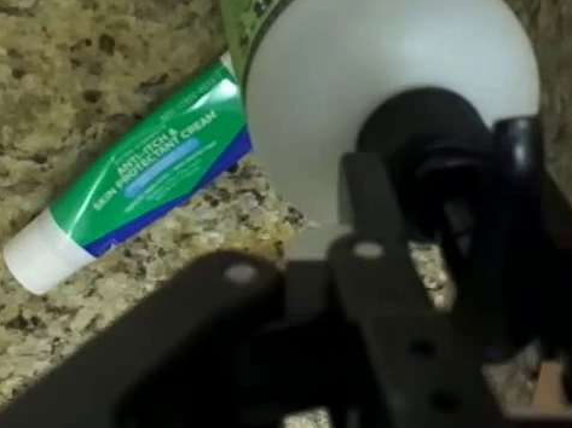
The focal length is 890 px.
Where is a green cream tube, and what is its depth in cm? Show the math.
Location: (189, 142)
Endpoints: (108, 151), (159, 217)
Apparent span = √((159 − 108)² + (217 − 151)²) = 83 px
Real span ≈ 2.9 cm
Distance = focal length × real span ÷ apparent span = 890 × 2.9 ÷ 83 = 31.1 cm
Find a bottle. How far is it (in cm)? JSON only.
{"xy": [362, 21], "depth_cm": 18.2}
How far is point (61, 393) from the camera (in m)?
0.096
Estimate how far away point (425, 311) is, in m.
0.105
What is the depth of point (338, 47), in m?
0.182
